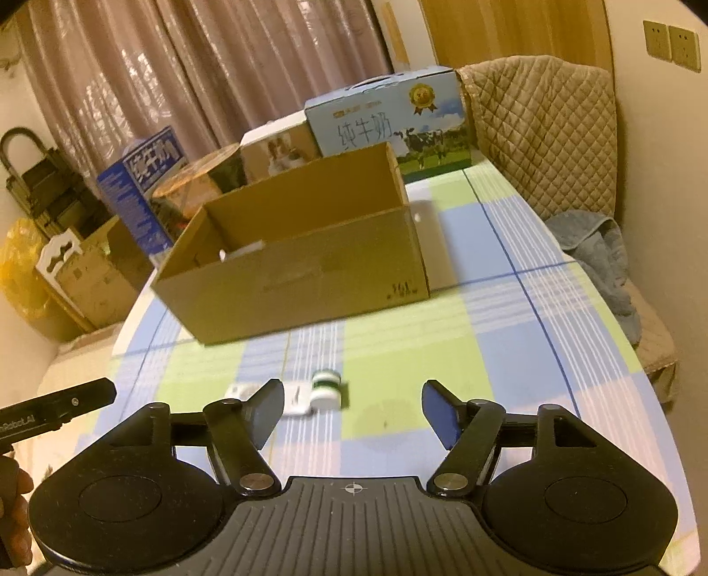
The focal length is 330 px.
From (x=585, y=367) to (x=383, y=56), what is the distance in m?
1.414

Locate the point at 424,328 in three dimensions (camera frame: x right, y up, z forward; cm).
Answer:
(7.7, -2.4, 35.9)

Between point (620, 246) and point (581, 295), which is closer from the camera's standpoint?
point (581, 295)

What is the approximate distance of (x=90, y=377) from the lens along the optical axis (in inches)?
38.54

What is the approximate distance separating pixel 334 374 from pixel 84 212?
79.79 inches

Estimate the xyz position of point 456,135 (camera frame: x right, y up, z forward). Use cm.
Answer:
(18.8, 31.3, 52.8)

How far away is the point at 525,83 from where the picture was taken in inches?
20.21

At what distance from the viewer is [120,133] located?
1.242m

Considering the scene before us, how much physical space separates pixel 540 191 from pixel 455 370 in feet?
1.954

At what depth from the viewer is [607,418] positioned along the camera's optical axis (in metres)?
0.215

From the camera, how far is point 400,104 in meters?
0.482

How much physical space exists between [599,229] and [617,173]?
0.228 meters

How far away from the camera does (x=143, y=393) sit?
421 mm

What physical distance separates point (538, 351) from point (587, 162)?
0.626 metres

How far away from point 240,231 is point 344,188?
0.196m

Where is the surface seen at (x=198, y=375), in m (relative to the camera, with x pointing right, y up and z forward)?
(-0.216, -0.095, 0.416)

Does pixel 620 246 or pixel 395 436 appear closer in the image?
pixel 395 436

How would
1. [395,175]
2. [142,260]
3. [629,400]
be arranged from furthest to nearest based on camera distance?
[142,260]
[395,175]
[629,400]

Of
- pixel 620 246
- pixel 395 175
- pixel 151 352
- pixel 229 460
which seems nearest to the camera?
pixel 229 460

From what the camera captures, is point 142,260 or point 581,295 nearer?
point 581,295

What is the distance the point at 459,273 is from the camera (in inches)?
15.70

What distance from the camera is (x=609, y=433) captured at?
0.676ft

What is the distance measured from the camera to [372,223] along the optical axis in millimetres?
308
